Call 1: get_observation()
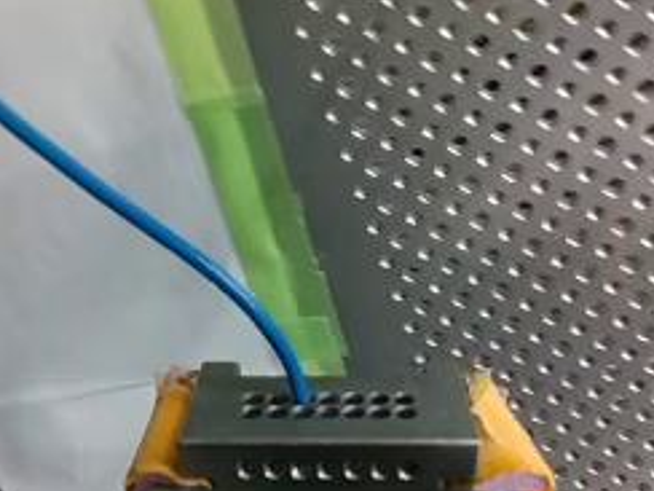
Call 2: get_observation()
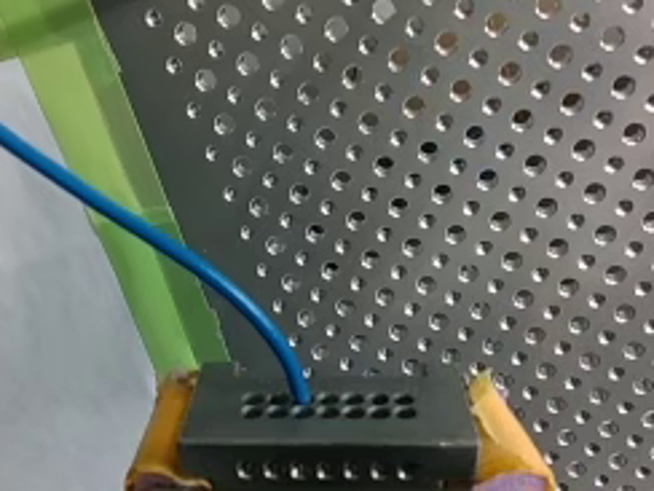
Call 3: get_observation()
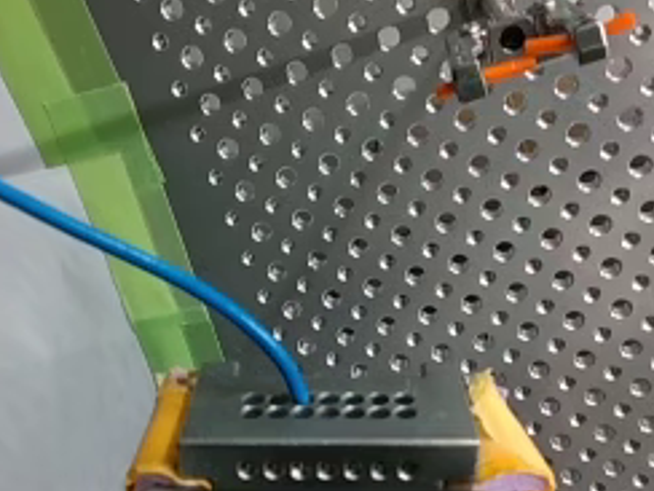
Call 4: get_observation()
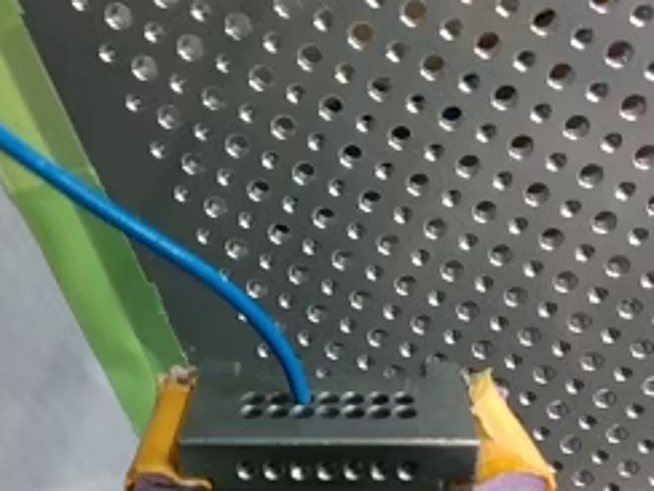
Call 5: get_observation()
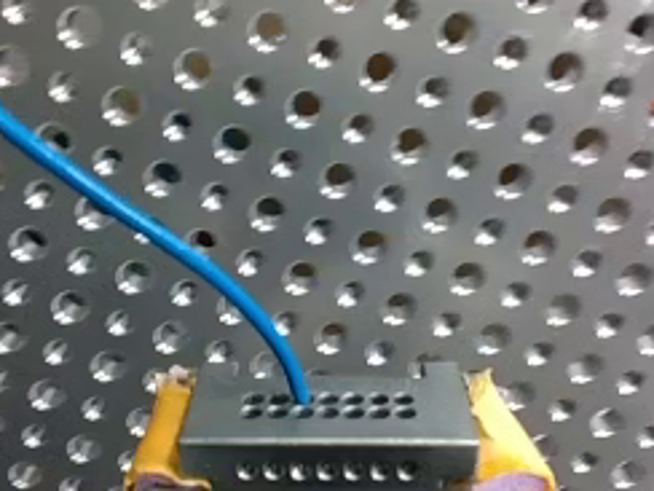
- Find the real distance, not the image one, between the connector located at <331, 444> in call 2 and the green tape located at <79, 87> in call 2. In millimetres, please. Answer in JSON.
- {"estimate_mm": 289}
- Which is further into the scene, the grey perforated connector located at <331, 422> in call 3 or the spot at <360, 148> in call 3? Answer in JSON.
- {"estimate": "spot at <360, 148> in call 3"}
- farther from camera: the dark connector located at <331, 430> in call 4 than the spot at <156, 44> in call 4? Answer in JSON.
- {"estimate": false}
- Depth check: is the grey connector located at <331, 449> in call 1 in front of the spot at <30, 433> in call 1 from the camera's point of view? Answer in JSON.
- {"estimate": true}
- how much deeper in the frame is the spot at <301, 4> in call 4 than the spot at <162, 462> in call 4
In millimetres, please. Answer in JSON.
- {"estimate_mm": 184}
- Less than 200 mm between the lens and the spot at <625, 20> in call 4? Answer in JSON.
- {"estimate": false}
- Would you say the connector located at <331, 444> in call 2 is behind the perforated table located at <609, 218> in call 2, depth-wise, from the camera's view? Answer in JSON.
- {"estimate": false}
